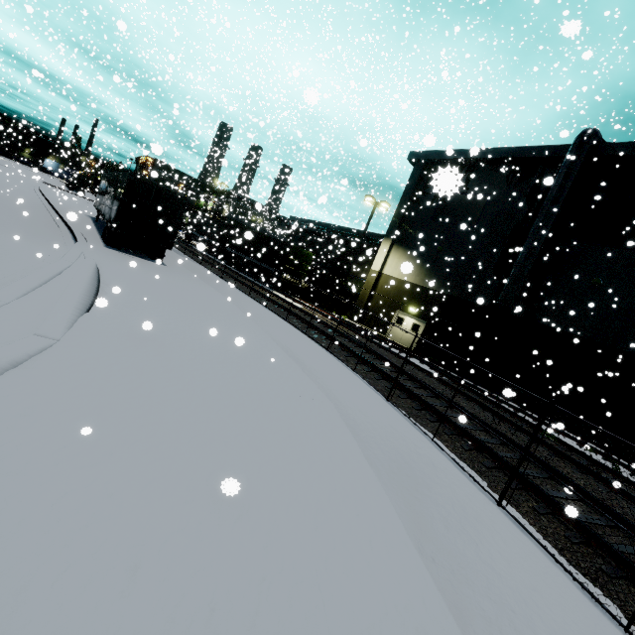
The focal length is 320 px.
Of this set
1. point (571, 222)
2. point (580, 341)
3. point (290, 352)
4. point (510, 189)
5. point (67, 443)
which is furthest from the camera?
point (510, 189)

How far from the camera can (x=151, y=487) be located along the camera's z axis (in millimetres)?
3004

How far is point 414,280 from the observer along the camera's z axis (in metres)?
26.2

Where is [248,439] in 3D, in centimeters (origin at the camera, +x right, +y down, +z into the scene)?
(-95, 168, 438)

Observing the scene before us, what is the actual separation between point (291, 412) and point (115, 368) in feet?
9.48

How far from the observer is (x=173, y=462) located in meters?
3.40

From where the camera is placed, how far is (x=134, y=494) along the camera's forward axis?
2854 millimetres

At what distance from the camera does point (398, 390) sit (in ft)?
34.6

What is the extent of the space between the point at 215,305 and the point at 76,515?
9.95 m

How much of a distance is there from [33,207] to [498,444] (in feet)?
90.0

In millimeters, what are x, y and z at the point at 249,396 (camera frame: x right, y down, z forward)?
(-1212, 1407, 5664)

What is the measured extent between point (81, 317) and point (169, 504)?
15.8ft

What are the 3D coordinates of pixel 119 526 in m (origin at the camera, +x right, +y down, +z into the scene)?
(-1.58, 1.67, 2.53)

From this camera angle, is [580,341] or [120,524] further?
[580,341]

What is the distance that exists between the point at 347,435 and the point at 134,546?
384 cm

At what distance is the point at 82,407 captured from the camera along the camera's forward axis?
3688mm

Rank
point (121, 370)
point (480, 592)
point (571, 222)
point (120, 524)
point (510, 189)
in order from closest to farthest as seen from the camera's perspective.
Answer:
1. point (120, 524)
2. point (480, 592)
3. point (121, 370)
4. point (571, 222)
5. point (510, 189)

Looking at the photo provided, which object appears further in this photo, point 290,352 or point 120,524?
point 290,352

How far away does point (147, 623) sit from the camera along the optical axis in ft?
6.57

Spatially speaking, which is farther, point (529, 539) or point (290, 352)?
point (290, 352)

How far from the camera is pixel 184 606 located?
7.14 ft

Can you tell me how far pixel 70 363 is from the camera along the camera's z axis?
4.46 m

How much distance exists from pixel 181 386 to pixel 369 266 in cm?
2874
